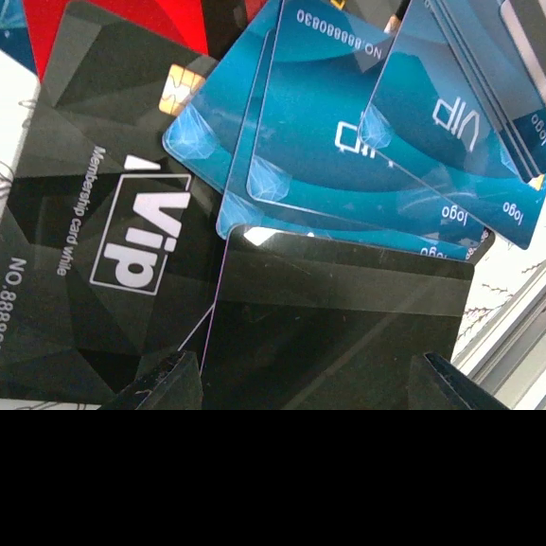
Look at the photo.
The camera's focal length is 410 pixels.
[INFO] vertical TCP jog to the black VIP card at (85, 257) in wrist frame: up: 2.7 cm
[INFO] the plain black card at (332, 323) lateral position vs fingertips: right: 0.7 cm
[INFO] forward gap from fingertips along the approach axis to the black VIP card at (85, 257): 0.7 cm
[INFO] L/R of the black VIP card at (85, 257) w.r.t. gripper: left
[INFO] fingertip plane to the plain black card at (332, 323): 2.2 cm
